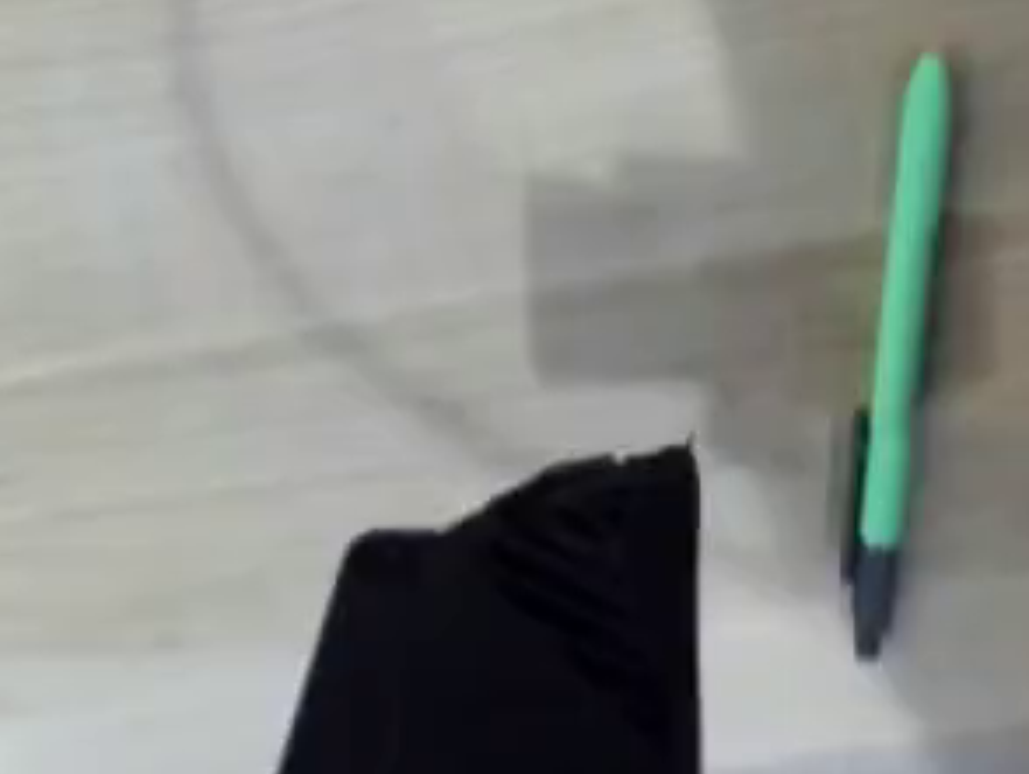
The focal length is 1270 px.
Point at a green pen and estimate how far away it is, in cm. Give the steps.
Position in the image: (897, 344)
Opposite edges: (857, 648), (938, 55)
Size in pixels = sqrt((938 - 857)^2 + (648 - 55)^2) = 599 px
True size ≈ 14.4 cm
Distance from the camera = focal length * true size / size in pixels = 1270 * 14.4 / 599 = 30.5 cm
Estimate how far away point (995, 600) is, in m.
0.321
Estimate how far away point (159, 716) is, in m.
0.345
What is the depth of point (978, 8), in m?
0.270
